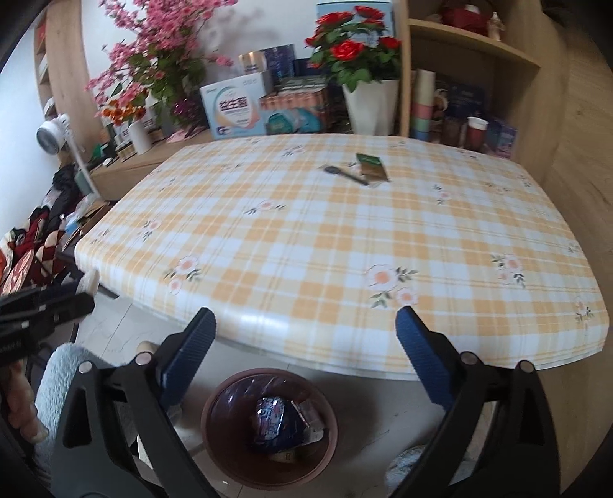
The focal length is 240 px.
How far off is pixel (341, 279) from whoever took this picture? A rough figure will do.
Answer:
274mm
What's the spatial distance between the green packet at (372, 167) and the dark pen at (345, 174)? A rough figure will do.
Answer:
56mm
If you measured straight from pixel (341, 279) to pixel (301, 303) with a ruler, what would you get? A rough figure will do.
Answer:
56mm
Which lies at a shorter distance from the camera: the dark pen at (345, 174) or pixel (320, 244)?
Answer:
pixel (320, 244)
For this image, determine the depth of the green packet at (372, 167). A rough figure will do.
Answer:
430mm
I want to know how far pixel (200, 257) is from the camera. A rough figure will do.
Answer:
325mm
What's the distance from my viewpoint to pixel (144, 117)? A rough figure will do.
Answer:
1017mm
